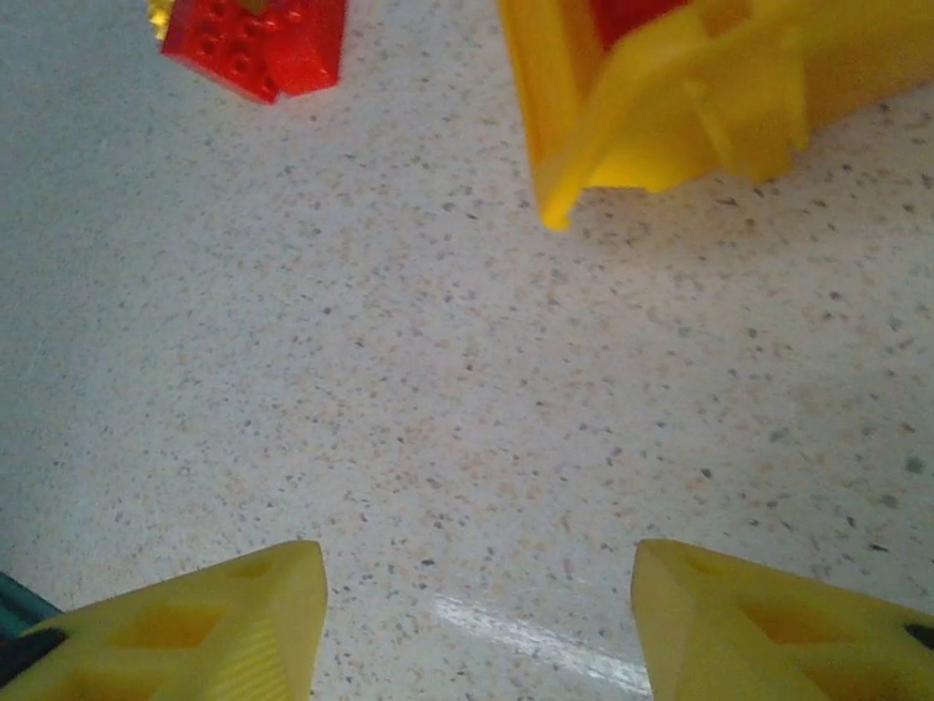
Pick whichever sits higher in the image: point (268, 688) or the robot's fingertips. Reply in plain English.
The robot's fingertips are higher in the image.
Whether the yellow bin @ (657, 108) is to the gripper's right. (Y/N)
Y
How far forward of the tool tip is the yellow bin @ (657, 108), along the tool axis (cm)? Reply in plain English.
The gripper's remaining advance to be level with the yellow bin @ (657, 108) is 5.1 centimeters.
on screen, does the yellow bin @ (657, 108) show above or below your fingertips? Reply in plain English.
The yellow bin @ (657, 108) appears above the fingertips in the image.
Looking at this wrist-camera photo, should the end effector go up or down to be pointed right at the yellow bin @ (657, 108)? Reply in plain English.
To face the yellow bin @ (657, 108) head-on, the arm should shift in its camera frame up.
